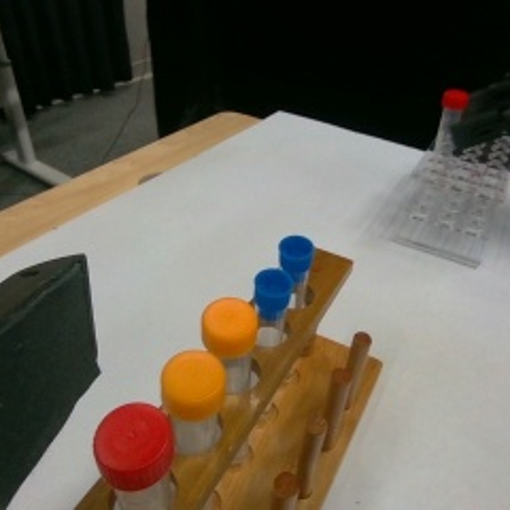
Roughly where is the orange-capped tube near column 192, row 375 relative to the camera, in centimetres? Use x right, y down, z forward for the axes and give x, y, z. (-2.7, 3.8, 14.7)
